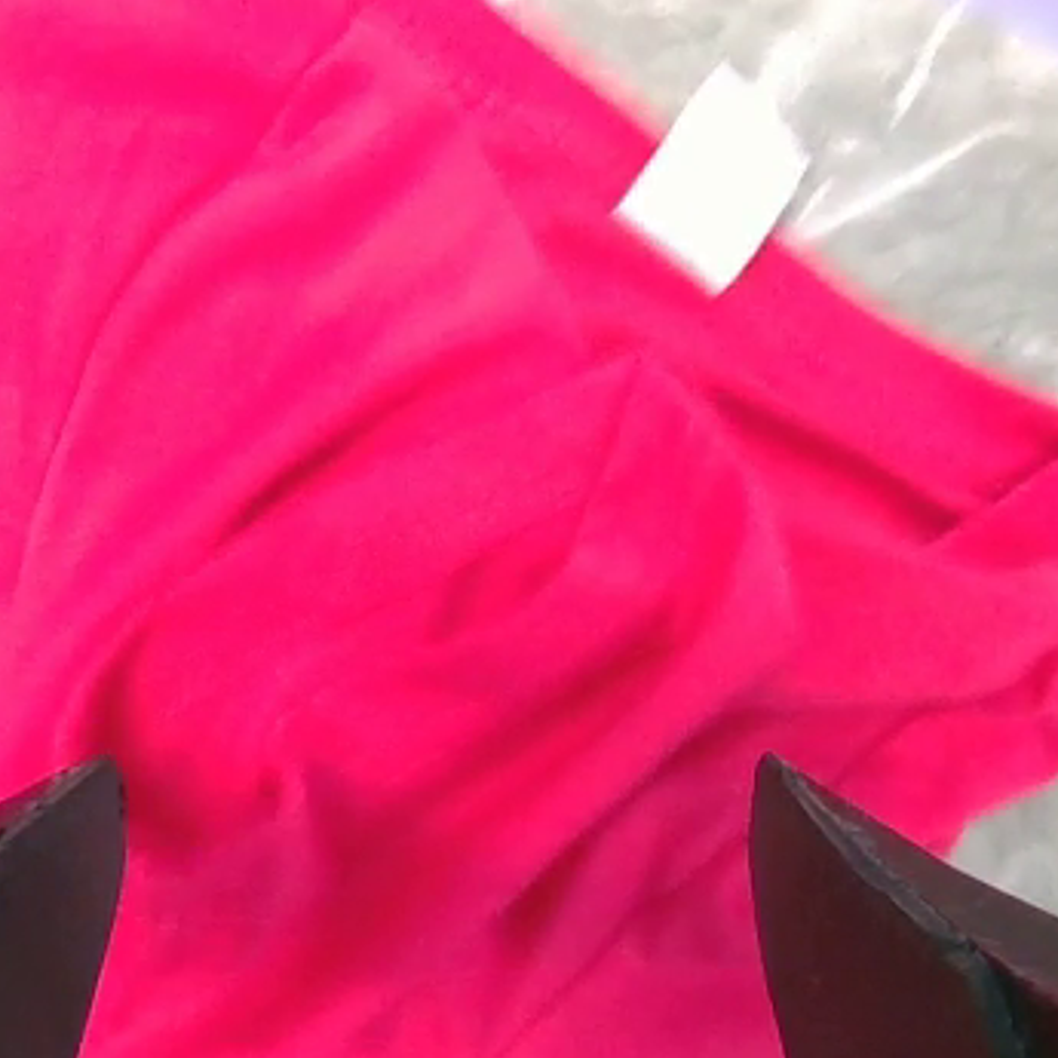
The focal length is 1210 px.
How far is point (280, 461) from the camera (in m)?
0.199
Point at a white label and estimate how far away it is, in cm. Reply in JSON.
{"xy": [709, 179], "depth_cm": 23.6}
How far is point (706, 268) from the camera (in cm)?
23.0
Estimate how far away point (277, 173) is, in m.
0.206
